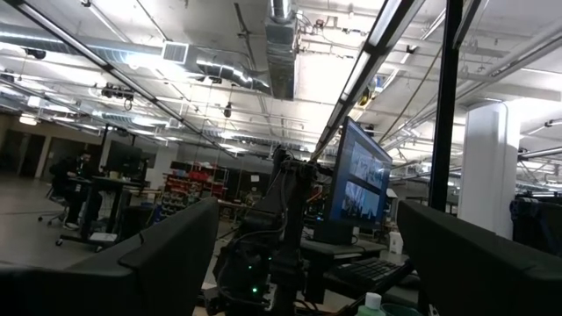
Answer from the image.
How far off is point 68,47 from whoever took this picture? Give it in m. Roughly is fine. I'd estimate 3.0 meters.
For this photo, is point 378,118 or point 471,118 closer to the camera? Looks like point 471,118.
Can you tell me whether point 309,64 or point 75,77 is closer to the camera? Point 309,64 is closest.
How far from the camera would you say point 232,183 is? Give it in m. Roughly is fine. Looks like 4.3 meters.
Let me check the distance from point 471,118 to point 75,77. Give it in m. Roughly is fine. Just about 5.3 meters.
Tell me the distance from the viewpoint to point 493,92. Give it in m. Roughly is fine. That's 3.0 meters.
